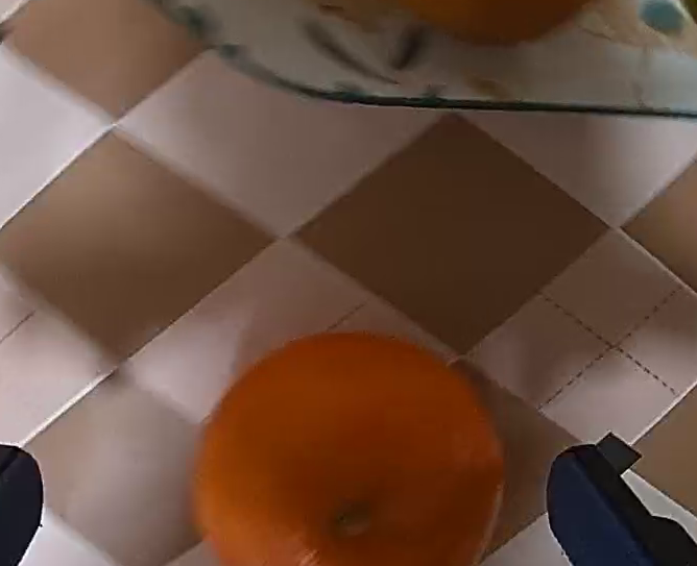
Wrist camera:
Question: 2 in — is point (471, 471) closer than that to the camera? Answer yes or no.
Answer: No

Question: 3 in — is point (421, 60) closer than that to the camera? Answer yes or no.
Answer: No

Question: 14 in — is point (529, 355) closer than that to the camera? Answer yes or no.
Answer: Yes

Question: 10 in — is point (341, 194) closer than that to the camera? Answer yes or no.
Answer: Yes

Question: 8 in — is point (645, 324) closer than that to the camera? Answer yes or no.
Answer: Yes

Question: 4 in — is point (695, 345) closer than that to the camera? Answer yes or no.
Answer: No

